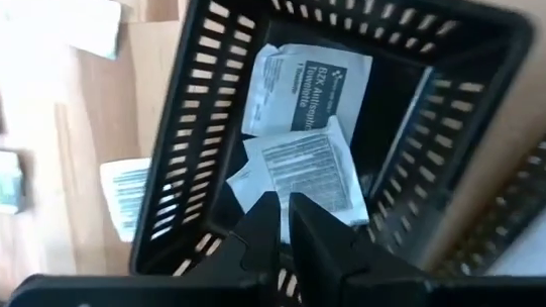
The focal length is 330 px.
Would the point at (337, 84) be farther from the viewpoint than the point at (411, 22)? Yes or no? yes
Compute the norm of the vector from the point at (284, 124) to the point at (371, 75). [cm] roughly 4.9 centimeters
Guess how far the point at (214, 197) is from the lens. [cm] roughly 19.3 centimeters
